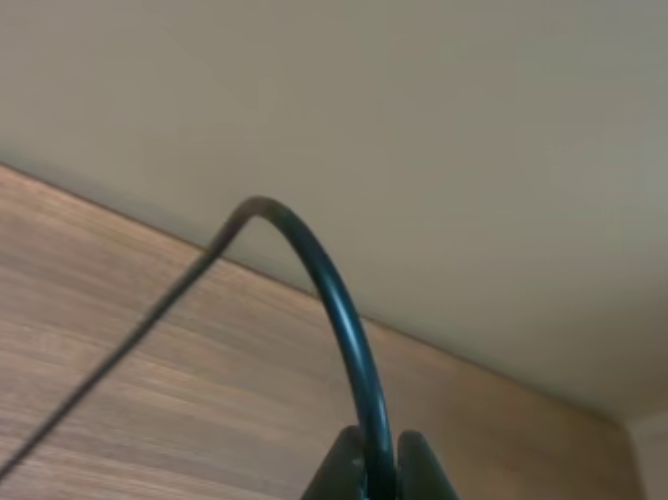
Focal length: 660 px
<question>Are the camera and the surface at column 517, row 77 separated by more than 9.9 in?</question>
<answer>Yes.</answer>
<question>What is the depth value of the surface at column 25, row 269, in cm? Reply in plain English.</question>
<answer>Seen from the camera, the surface at column 25, row 269 lies at a depth of 59 cm.</answer>
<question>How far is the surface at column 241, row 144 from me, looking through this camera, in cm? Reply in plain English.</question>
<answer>The surface at column 241, row 144 sits 60 cm from the camera.</answer>
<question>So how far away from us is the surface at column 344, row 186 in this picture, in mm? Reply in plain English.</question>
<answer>The distance between the lens and the surface at column 344, row 186 is 637 mm.</answer>
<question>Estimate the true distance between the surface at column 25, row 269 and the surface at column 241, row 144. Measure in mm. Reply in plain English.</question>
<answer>The segment joining the surface at column 25, row 269 and the surface at column 241, row 144 has a length of 214 mm.</answer>
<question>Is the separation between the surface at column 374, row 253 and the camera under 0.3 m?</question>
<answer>No.</answer>
